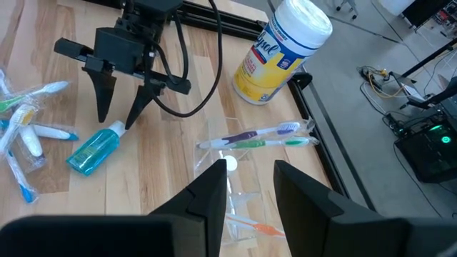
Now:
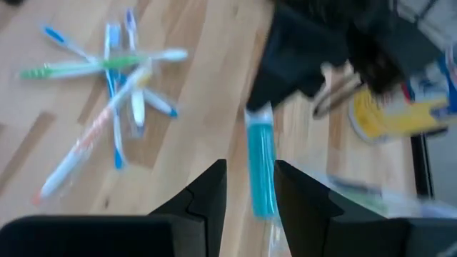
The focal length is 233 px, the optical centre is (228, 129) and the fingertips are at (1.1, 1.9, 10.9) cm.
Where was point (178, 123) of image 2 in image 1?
[80, 143]
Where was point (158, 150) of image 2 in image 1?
[68, 171]
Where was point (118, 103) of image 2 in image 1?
[7, 144]
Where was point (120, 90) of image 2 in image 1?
[5, 133]
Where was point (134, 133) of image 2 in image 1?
[36, 165]
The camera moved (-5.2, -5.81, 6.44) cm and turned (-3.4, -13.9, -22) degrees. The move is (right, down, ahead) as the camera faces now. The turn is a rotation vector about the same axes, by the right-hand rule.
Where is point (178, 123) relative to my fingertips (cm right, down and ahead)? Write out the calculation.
Match in image 1: (80, 143)
Lens distortion: small
With the camera's turn undone = (80, 143) rotated by (3.4, 13.9, 22) degrees = (156, 88)
Parallax in y = 88 - 123 = -35 px
Pixels from centre = 88 - 129 = -41 px
Depth = (focal length * move down - pixels from centre * move ahead) / parallax = (233 * (-5.81) - (-41) * 6.44) / (-35) = (-1353.73 - (-264.04)) / (-35) = -1089.69 / (-35) = 31.1 cm
Right of the camera = (x - centre x) * depth / focal length = (178 - 228) * 31.1 / 233 = -6.7 cm
Down from the camera = (y - centre y) * depth / focal length = (123 - 129) * 31.1 / 233 = -0.8 cm
Offset = (right, down, depth) - fingertips = (-6.7, -0.8, 31.1) - (1.1, 1.9, 10.9) = (-7.8, -2.7, 20.2) cm
Is that point where the fingertips would close? no
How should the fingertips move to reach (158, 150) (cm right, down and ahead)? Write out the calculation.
Match in image 1: (68, 171)
Lens distortion: small
With the camera's turn undone = (68, 171) rotated by (3.4, 13.9, 22) degrees = (139, 108)
Parallax in y = 108 - 150 = -42 px
Pixels from centre = 108 - 129 = -21 px
Depth = (focal length * move down - pixels from centre * move ahead) / parallax = (233 * (-5.81) - (-21) * 6.44) / (-42) = (-1353.73 - (-135.24)) / (-42) = -1218.49 / (-42) = 29.0 cm
Right of the camera = (x - centre x) * depth / focal length = (158 - 228) * 29.0 / 233 = -8.7 cm
Down from the camera = (y - centre y) * depth / focal length = (150 - 129) * 29.0 / 233 = 2.6 cm
Offset = (right, down, depth) - fingertips = (-8.7, 2.6, 29.0) - (1.1, 1.9, 10.9) = (-9.8, 0.7, 18.1) cm
Is that point where the fingertips would close? no
